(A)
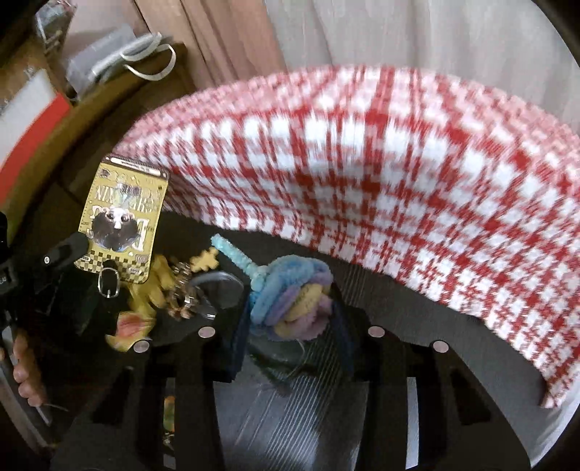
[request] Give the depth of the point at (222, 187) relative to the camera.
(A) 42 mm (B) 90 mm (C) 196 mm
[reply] C
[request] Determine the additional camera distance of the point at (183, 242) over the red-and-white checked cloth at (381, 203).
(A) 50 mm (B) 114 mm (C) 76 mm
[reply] B
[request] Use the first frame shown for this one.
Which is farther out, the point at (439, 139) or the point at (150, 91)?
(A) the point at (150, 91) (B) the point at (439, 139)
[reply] A
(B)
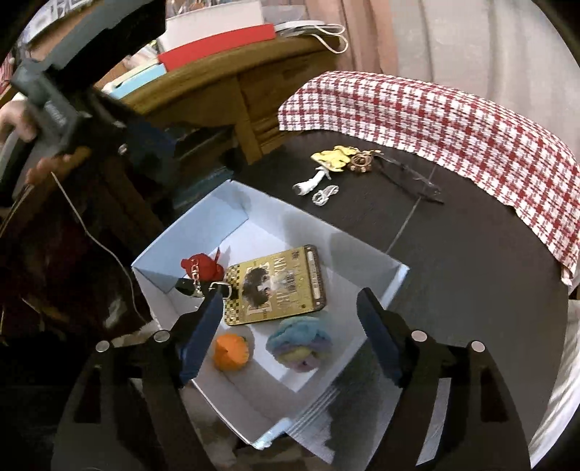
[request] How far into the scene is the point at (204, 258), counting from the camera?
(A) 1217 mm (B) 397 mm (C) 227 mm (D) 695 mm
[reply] C
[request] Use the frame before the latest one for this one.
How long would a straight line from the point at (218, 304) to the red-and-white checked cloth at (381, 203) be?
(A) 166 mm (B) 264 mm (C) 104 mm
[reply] A
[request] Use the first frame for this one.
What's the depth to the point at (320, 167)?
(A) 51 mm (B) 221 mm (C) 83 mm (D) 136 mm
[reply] D
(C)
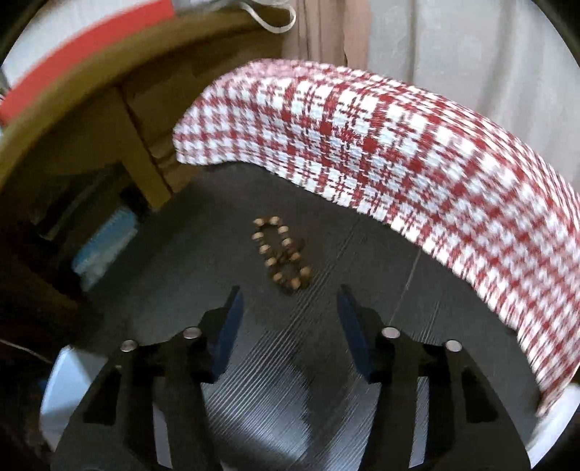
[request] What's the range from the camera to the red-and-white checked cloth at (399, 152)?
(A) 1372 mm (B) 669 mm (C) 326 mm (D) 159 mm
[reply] D
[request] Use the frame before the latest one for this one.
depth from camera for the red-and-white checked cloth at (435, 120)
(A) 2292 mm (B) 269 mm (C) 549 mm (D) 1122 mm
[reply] B
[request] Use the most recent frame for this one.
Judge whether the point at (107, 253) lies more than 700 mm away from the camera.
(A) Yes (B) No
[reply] B
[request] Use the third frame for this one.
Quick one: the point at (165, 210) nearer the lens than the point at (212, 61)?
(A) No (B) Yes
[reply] B
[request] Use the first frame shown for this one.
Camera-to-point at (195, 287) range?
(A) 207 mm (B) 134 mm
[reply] A
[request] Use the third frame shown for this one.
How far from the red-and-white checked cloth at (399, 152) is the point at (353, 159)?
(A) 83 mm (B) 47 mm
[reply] B
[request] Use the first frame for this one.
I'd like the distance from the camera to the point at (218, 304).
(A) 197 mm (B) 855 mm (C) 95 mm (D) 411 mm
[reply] A
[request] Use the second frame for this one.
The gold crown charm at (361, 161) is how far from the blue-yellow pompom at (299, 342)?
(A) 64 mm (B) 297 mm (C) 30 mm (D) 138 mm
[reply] B
